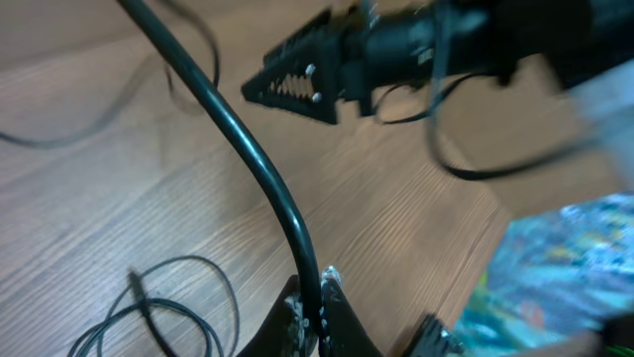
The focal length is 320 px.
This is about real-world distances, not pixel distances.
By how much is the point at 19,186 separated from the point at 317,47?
455 mm

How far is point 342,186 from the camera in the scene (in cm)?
64.4

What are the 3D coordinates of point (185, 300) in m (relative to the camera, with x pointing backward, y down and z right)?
(-0.455, 0.173, -0.188)

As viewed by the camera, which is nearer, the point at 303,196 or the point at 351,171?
the point at 303,196

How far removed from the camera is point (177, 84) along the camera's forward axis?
575 millimetres

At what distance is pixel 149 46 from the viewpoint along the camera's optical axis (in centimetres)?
57.7

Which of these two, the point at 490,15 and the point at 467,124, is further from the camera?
the point at 467,124

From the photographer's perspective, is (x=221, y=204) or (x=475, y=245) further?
(x=475, y=245)

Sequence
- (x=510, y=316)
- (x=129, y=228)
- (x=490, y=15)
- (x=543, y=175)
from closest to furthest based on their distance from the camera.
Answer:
1. (x=490, y=15)
2. (x=129, y=228)
3. (x=543, y=175)
4. (x=510, y=316)

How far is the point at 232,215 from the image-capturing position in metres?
0.53

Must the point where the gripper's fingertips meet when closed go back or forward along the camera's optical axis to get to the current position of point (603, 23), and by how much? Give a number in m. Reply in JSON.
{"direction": "forward", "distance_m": 0.069}

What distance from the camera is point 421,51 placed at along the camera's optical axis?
23.5 centimetres

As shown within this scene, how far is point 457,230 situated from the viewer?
0.74 m

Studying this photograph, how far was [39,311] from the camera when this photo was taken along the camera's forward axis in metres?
0.39

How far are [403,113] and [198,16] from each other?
0.51 meters

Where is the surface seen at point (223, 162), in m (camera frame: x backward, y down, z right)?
(-0.557, -0.029, -0.164)

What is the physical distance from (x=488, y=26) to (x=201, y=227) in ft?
1.47

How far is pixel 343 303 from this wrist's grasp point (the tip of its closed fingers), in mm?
23

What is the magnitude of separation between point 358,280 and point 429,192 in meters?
0.29

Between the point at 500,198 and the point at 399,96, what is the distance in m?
0.38

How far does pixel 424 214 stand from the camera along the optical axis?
0.71 meters

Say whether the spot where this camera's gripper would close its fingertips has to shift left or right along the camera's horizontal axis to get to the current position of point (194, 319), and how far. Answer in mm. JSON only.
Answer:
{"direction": "left", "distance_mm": 173}

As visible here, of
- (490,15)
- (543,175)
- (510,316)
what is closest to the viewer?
(490,15)

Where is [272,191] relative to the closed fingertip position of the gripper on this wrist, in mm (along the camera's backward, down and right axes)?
(11, -30, -11)

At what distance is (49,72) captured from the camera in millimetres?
490

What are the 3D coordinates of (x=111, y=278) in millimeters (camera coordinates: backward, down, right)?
(-428, 133, -277)

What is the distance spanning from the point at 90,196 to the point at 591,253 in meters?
1.06
